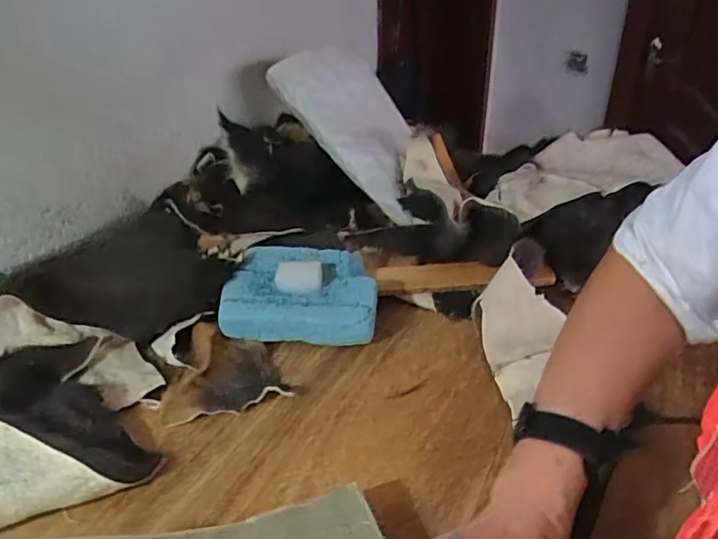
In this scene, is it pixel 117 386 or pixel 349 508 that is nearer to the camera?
pixel 349 508

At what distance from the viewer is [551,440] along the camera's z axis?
1.217 ft

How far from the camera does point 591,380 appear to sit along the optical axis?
384mm

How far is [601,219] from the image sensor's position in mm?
744

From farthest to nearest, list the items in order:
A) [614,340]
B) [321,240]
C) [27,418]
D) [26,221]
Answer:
[321,240] → [26,221] → [27,418] → [614,340]

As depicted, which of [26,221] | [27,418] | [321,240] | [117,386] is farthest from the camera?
[321,240]

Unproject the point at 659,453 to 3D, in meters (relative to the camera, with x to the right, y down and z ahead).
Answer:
(0.253, 0.154, 0.460)

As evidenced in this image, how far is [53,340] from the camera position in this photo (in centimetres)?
61.4

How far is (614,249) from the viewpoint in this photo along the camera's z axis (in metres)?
0.42

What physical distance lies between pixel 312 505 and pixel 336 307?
242 mm

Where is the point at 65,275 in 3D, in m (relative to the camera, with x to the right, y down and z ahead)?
(-0.329, 0.006, 0.652)

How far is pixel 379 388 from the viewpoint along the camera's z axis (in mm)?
580

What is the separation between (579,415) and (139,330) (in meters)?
0.49

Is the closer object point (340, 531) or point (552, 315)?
point (340, 531)

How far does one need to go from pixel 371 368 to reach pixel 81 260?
1.181 feet

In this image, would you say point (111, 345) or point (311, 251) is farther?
point (311, 251)

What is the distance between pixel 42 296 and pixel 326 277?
0.31 meters

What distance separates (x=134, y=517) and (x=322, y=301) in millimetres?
277

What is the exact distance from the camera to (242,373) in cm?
60.7

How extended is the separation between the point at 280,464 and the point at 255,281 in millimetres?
234

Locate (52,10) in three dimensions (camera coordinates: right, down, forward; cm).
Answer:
(-32.8, -27.7, 62.4)

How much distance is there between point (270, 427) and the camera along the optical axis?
1.753 ft

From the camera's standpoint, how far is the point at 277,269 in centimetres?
64.9
